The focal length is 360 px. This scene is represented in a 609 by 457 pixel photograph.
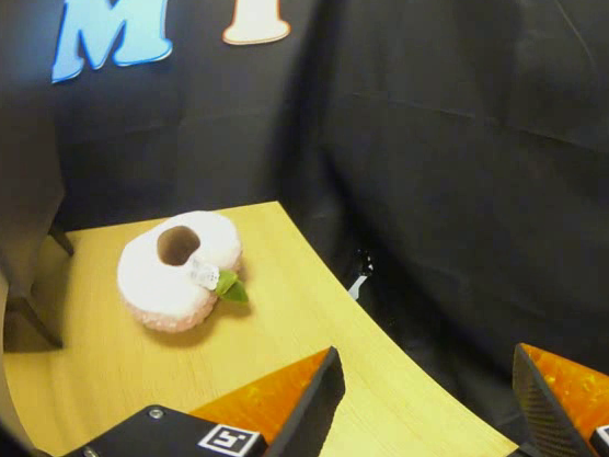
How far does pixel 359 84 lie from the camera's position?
80.4cm

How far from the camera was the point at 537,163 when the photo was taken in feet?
1.64

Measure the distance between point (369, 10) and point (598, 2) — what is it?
1.883 ft

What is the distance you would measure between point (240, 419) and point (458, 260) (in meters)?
0.69

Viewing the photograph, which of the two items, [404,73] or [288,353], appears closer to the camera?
[288,353]

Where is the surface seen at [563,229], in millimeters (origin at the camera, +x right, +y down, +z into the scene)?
(439, 12, 485)

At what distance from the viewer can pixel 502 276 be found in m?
0.62

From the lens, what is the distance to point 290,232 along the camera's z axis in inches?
26.75

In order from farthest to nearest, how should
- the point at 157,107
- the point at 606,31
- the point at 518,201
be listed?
the point at 157,107, the point at 518,201, the point at 606,31

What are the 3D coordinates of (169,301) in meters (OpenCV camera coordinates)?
(-0.173, 0.102, 0.407)

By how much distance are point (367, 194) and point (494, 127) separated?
14.94 inches

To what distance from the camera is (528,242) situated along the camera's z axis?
1.798ft

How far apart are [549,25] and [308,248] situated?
0.64 meters

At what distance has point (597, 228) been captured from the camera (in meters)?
0.43

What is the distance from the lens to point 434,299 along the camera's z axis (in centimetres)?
78.7

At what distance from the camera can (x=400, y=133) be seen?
2.414 feet

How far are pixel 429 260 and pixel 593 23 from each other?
0.66 metres

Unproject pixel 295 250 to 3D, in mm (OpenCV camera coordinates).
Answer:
(-18, 44, 625)

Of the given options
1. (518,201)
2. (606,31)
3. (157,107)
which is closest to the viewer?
(606,31)

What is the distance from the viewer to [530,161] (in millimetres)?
509

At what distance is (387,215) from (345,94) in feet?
1.22

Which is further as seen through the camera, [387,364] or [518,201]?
[518,201]
